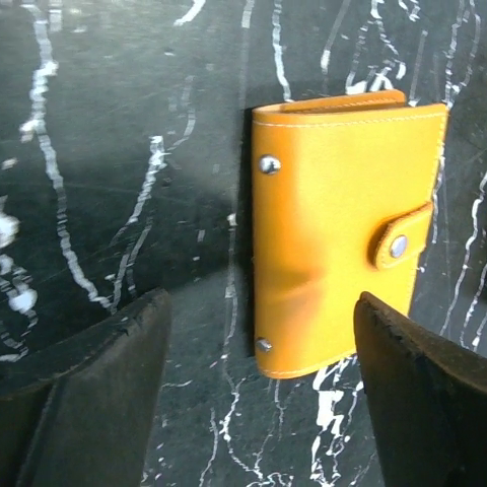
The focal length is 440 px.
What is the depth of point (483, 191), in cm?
24.0
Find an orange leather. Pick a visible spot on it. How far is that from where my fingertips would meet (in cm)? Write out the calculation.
Where the fingertips would meet: at (260, 300), depth ≈ 14.9 cm
Orange leather: at (354, 144), depth ≈ 14.3 cm
Forward = object depth − fingertip depth = 14.3 − 14.9 = -0.6 cm
Right of the fingertips ≈ 3.1 cm
Down from the fingertips ≈ -5.1 cm
Total distance = √(forward² + right² + down²) = √((-0.6)² + 3.1² + (-5.1)²) = 6.0 cm
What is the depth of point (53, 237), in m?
0.122
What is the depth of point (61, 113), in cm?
11.2
